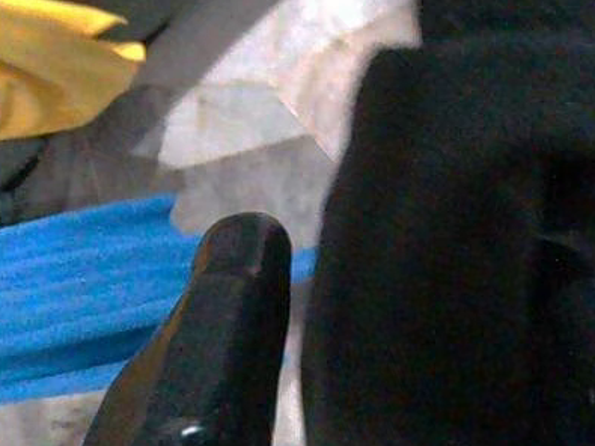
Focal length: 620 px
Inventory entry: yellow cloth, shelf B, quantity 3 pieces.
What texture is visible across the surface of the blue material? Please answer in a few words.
Long, lengthwise folds or ridges.
What is the distance between point (464, 296) and point (326, 389), measured point to point (centimetres)?
2.2 centimetres
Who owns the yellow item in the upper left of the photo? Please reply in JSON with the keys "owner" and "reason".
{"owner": null, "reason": "The photo does not show who owns the yellow item."}
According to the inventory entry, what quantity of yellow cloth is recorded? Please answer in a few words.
3 pieces.
Tell me how far it is between the spot at pixel (460, 315) and point (15, 94). In centimetres, please.
79.5 centimetres
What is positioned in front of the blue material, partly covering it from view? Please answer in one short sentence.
A dark, finger-like object with a rounded tip is in front of the blue material.
